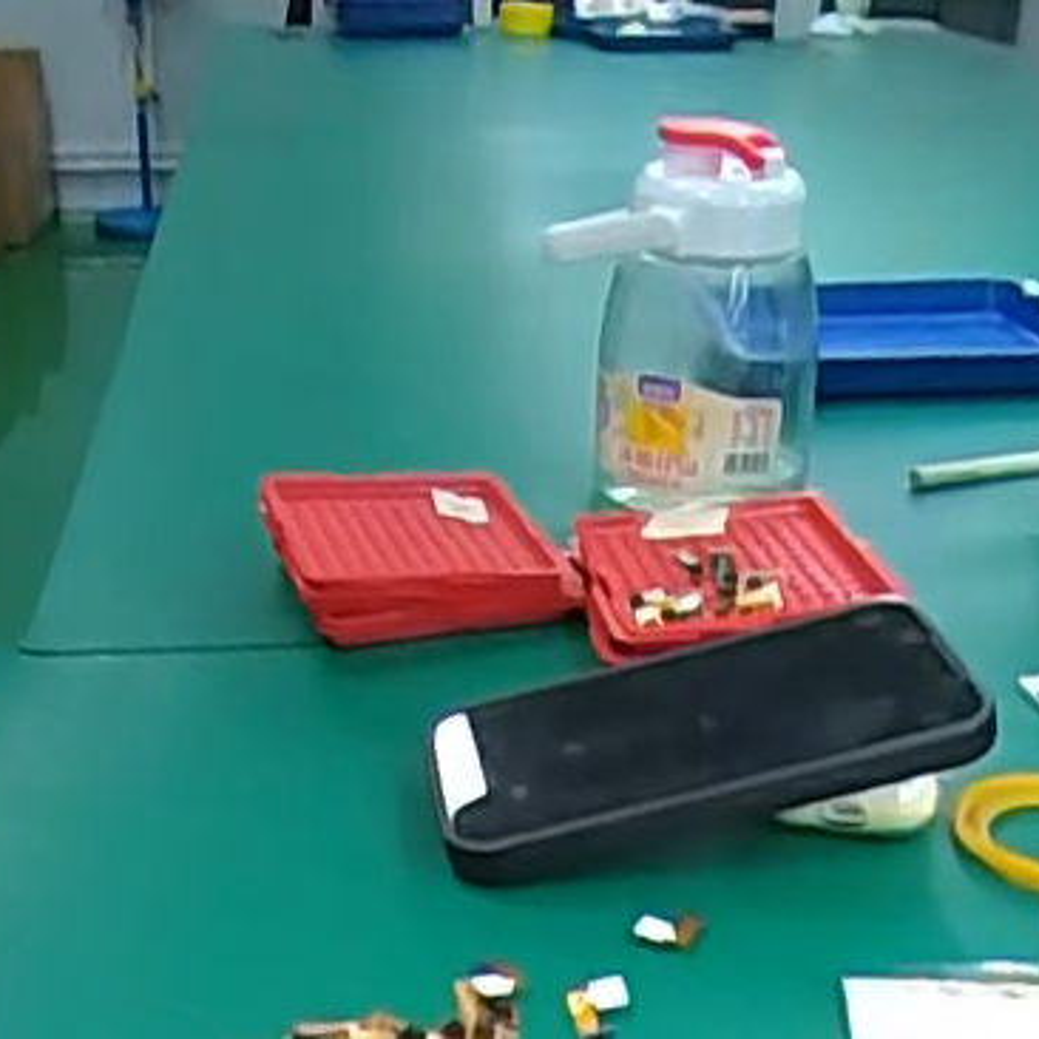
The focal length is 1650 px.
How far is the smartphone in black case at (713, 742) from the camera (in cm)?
49.3
